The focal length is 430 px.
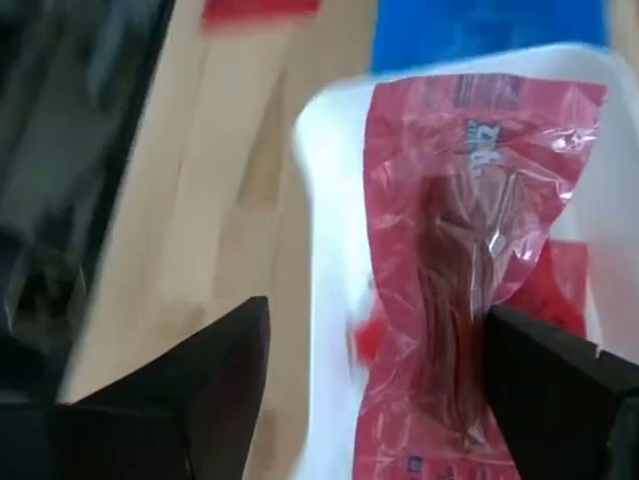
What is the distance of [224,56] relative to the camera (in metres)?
0.359

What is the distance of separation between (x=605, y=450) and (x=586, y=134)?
0.237ft

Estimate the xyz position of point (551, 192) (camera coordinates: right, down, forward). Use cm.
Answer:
(5.5, -1.1, 10.0)

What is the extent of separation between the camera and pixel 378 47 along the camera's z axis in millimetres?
235

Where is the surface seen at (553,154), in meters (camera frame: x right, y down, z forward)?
(0.056, -0.021, 0.101)

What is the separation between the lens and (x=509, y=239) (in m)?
0.099

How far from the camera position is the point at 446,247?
0.102m

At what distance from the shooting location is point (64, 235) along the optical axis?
306mm

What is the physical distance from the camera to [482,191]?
101mm

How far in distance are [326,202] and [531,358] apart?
6.10 inches

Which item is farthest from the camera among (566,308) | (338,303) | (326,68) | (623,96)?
(326,68)

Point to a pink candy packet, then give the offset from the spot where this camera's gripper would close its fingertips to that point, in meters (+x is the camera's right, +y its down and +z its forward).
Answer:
[473, 228], offset (0.022, -0.021, -0.009)

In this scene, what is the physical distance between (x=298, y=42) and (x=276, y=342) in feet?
0.756

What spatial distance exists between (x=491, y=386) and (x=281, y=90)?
0.282m

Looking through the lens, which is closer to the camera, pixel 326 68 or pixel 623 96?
pixel 623 96

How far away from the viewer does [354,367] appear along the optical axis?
224 mm

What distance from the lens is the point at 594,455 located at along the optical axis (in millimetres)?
61

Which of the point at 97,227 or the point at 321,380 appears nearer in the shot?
the point at 321,380
